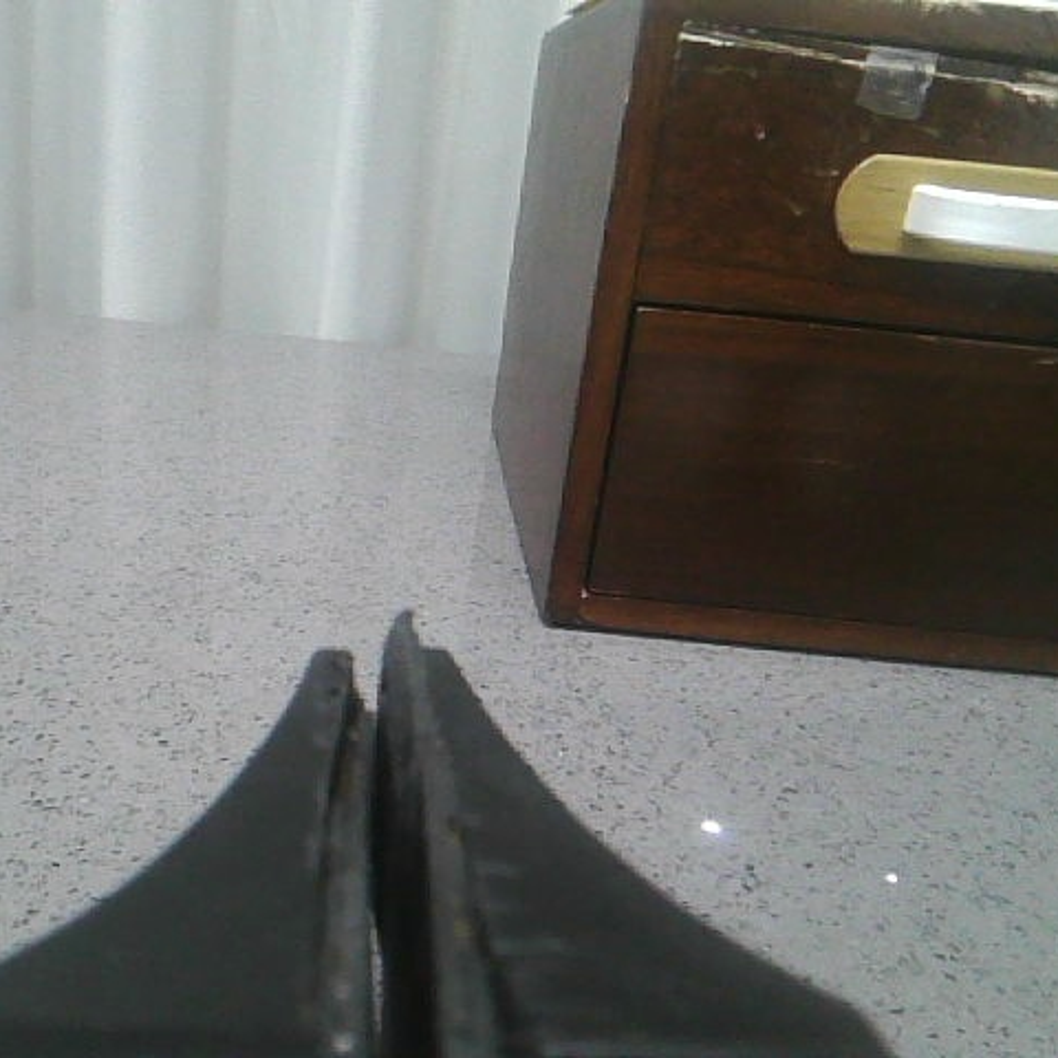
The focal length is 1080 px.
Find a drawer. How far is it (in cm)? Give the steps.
Position in the image: (807, 468)
Edge pixels: (837, 618), (865, 329)
Size in pixels = √((865 − 837)² + (618 − 329)²) = 290 px
Real size ≈ 10.0 cm
Distance from the camera = focal length × real size ÷ size in pixels = 1080 × 10.0 ÷ 290 = 37.2 cm
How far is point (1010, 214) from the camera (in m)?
0.307
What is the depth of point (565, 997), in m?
0.058
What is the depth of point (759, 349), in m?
0.343
